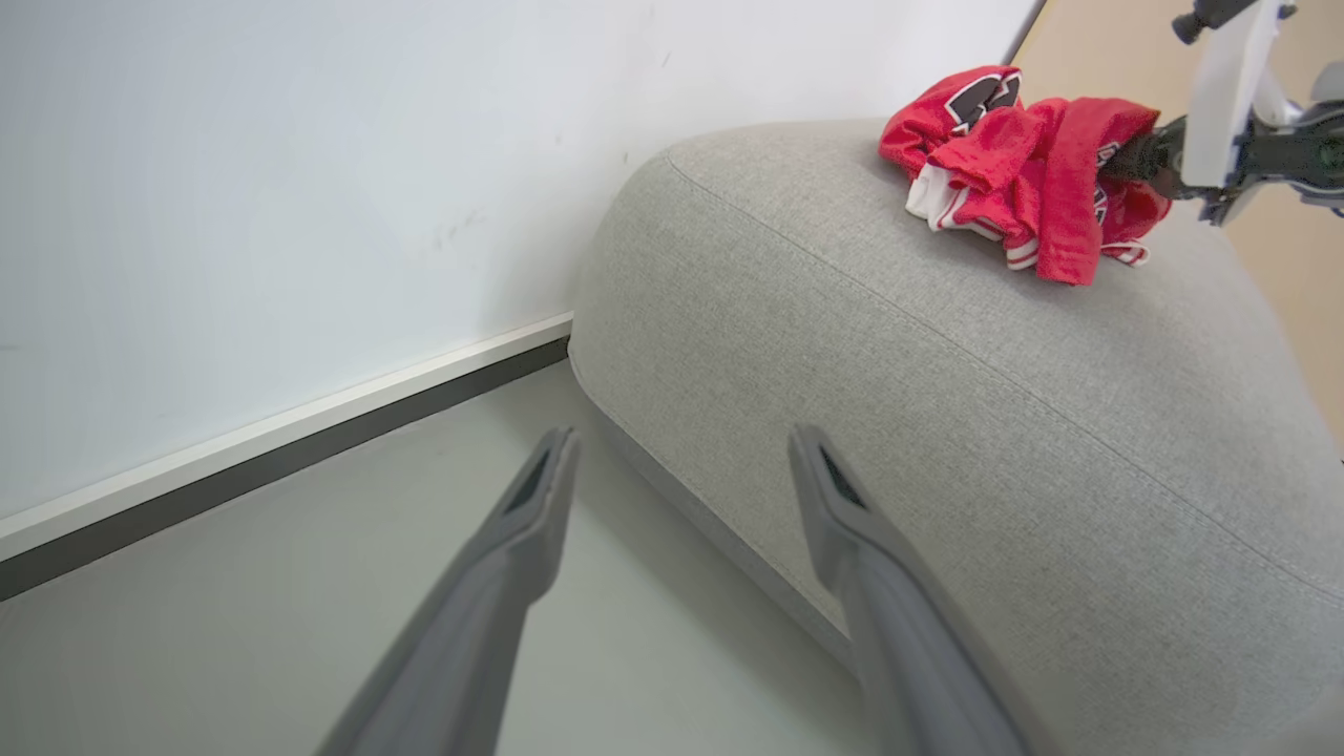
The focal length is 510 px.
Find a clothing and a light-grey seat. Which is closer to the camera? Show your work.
Clothing: pixel (1001, 161), depth ≈ 29.8 cm
Light-grey seat: pixel (1079, 434), depth ≈ 26.6 cm
Depths: 26.6 < 29.8
Closer: light-grey seat
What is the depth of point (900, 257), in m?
0.322
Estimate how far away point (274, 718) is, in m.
0.339
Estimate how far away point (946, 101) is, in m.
0.352
